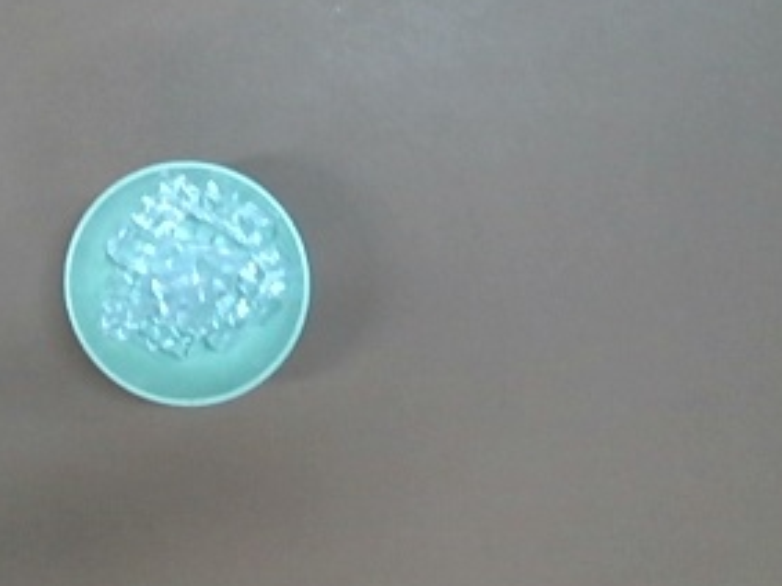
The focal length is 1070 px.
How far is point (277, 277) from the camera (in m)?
0.602
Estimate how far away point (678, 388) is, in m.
0.635
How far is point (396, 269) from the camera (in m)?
0.629
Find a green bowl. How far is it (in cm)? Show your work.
Pixel: (214, 374)
Endpoints: (64, 283), (308, 283)
Size in the image = 308 - 64 = 244 px
Physical size ≈ 13.5 cm
Depth = focal length * physical size / size in the image = 1070 * 13.5 / 244 = 59.2 cm
